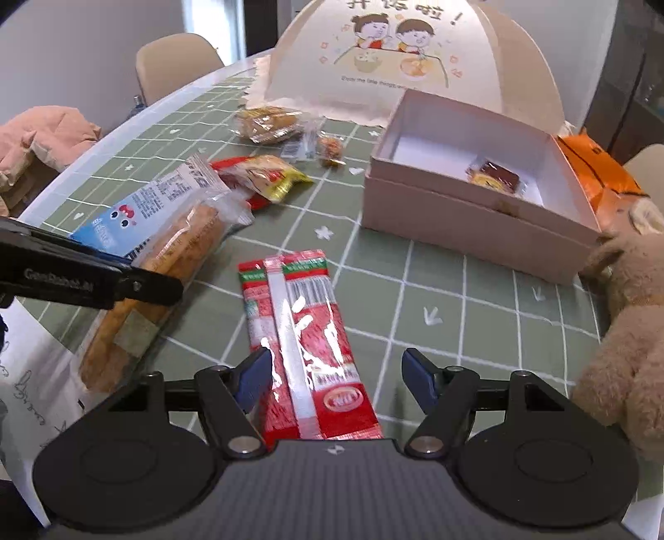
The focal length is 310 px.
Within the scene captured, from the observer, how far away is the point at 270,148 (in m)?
0.340

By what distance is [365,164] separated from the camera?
12.50 inches

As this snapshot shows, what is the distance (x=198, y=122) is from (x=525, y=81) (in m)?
0.616

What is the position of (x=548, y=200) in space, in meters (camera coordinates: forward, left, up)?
(0.284, -0.246, 0.092)

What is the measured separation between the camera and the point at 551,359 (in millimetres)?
184

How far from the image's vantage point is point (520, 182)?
319 millimetres

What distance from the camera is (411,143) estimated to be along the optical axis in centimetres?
34.9

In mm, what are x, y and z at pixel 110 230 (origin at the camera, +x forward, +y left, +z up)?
(202, 181, 41)

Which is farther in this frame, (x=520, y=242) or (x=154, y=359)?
(x=520, y=242)

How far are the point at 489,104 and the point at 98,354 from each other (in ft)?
1.607

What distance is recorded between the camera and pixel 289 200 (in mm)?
276

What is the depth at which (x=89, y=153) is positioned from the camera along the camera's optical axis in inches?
14.73

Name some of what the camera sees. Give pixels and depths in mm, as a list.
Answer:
- food cover (410, 54): 346 mm

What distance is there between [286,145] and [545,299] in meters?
0.313

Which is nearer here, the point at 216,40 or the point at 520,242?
the point at 520,242

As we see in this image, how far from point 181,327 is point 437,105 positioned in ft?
1.173

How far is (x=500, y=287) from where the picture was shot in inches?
8.78

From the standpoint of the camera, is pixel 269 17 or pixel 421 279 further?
pixel 269 17
